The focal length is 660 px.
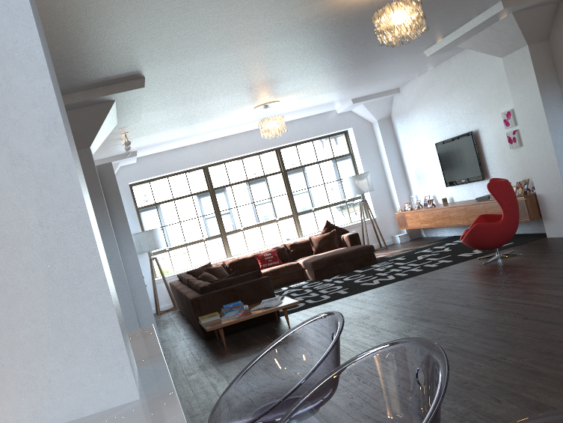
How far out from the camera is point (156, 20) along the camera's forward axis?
16.8 ft

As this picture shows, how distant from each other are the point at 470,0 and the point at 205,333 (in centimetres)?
491

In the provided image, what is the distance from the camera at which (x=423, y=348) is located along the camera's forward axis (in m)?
1.42

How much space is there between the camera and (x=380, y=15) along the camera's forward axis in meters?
5.65

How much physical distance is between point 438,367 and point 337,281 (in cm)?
904

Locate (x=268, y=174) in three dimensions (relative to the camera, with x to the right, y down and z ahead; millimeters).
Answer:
(-265, -772, 13765)

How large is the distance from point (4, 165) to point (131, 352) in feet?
3.12

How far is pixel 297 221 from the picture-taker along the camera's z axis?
13.8m

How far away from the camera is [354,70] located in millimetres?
9655

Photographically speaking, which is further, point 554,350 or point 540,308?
point 540,308

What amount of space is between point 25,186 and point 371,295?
6.51 metres

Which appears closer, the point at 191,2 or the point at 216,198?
the point at 191,2

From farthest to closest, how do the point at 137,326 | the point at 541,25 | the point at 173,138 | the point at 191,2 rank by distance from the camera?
1. the point at 173,138
2. the point at 541,25
3. the point at 137,326
4. the point at 191,2

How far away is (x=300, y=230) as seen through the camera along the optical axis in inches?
543

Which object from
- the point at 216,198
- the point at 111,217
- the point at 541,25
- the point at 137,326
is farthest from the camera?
the point at 216,198

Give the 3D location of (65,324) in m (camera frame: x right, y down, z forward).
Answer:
(-0.73, 0.38, 2.21)

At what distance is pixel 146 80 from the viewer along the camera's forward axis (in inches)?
272

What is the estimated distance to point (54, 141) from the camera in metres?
2.24

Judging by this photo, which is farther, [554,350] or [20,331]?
[554,350]

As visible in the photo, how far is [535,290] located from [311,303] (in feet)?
11.0

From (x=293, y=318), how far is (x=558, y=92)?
14.7 ft

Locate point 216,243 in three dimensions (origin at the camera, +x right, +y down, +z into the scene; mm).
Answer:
(-1325, 656, 13458)

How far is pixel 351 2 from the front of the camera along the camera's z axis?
610 centimetres
